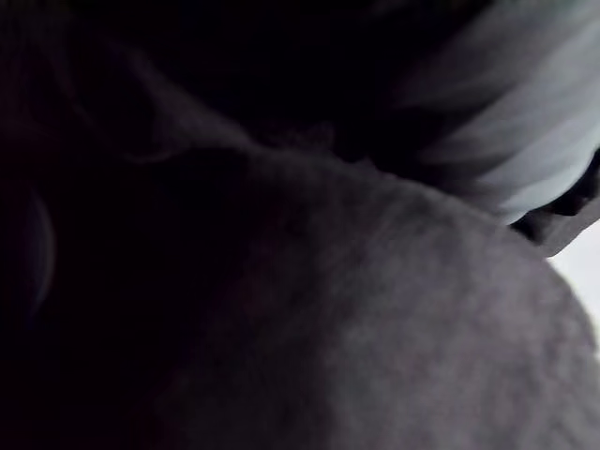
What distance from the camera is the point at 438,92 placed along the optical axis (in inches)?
2.53

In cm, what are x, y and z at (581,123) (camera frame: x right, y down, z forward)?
(5.9, -2.4, 6.1)

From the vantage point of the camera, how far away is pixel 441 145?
0.06 metres

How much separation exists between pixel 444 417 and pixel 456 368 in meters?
0.01

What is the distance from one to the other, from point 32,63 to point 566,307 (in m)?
0.15

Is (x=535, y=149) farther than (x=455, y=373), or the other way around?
(x=455, y=373)

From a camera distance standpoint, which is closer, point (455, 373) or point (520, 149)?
point (520, 149)

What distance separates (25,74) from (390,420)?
0.428ft

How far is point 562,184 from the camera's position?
0.237 feet

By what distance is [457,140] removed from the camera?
61 millimetres

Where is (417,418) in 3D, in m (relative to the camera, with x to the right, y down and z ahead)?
(0.029, 0.048, 0.074)

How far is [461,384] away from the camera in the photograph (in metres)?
0.08

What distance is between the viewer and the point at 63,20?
73mm

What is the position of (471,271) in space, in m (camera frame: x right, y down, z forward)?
(0.040, 0.009, 0.070)

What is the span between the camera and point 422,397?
0.08m

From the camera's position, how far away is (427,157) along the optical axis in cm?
6.5

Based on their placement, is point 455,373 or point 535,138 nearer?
point 535,138

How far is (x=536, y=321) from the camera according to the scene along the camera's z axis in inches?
2.76

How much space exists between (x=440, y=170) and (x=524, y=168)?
1.9 cm

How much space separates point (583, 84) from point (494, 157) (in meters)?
0.02
